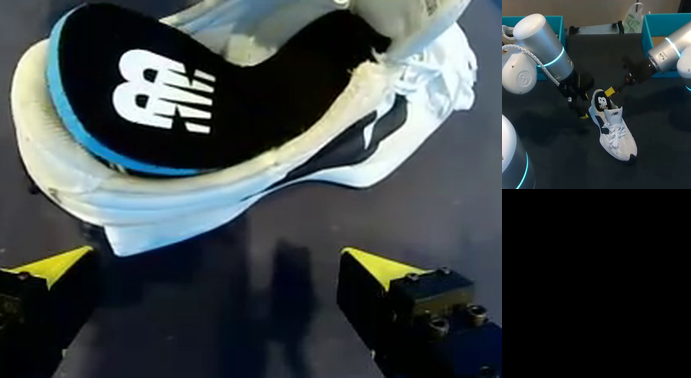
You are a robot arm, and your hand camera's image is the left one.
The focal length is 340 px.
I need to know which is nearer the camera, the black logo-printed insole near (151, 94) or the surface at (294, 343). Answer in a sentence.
Of the black logo-printed insole near (151, 94) and the surface at (294, 343), nearest the camera position is the black logo-printed insole near (151, 94).
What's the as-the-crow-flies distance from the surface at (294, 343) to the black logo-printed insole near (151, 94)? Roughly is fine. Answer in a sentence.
From the surface at (294, 343) to the black logo-printed insole near (151, 94) it is 16 cm.
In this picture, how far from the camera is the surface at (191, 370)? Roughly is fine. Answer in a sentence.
The camera sees the surface at (191, 370) at a depth of 18 cm.
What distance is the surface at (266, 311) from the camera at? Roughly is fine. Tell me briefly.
The depth at the surface at (266, 311) is 19 cm.
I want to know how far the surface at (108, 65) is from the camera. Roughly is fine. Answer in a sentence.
From where the picture was taken, the surface at (108, 65) is about 9 cm away.
